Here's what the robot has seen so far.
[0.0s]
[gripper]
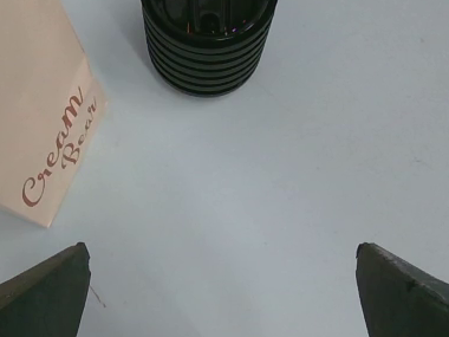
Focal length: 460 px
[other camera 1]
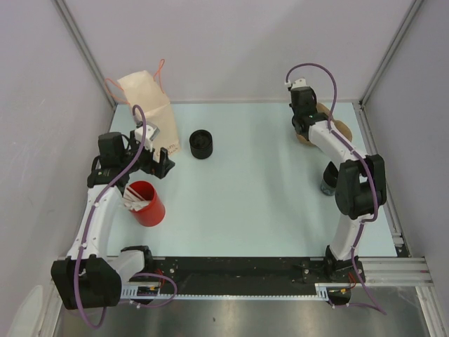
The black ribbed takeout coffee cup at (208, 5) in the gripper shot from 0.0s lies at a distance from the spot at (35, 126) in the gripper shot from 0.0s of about 13.7 cm.
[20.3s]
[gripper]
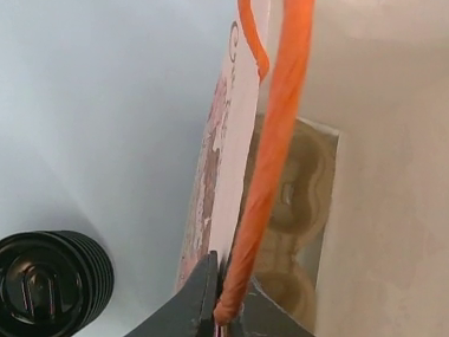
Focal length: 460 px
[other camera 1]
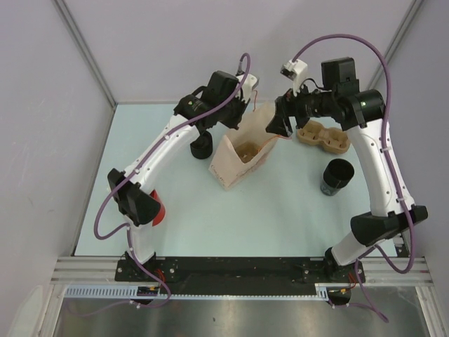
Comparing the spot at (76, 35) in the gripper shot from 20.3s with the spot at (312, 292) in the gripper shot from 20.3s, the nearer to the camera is the spot at (312, 292) in the gripper shot from 20.3s.
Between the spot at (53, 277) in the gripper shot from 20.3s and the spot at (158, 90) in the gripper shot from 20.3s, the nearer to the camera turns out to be the spot at (53, 277) in the gripper shot from 20.3s.
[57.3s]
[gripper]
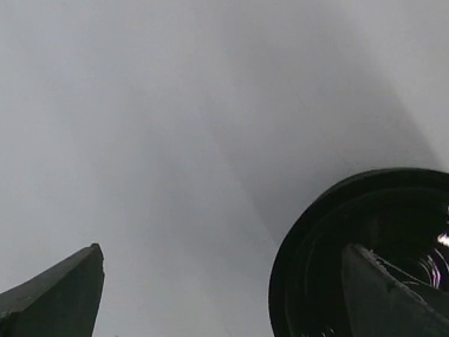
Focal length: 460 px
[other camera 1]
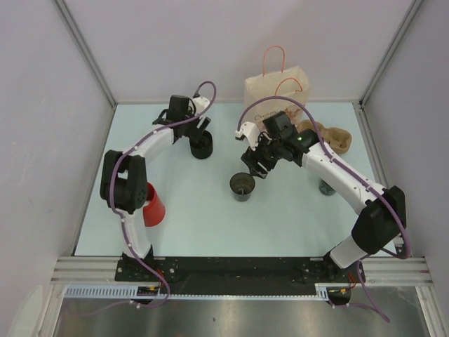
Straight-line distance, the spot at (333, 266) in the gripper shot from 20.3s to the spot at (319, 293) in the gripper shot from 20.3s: 2.7 cm.
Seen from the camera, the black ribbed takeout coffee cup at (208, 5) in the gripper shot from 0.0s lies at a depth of 31.4 cm.
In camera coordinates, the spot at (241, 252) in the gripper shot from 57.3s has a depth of 25.7 cm.
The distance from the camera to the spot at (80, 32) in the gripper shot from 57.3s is 29.1 cm.
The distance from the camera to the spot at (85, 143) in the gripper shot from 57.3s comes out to 29.0 cm.
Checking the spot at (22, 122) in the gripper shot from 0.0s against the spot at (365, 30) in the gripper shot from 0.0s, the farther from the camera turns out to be the spot at (365, 30) in the gripper shot from 0.0s.
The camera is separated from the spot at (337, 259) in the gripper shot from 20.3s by 34.8 cm.
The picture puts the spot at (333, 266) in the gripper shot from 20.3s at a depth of 34.8 cm.
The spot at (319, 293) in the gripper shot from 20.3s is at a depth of 35.8 cm.
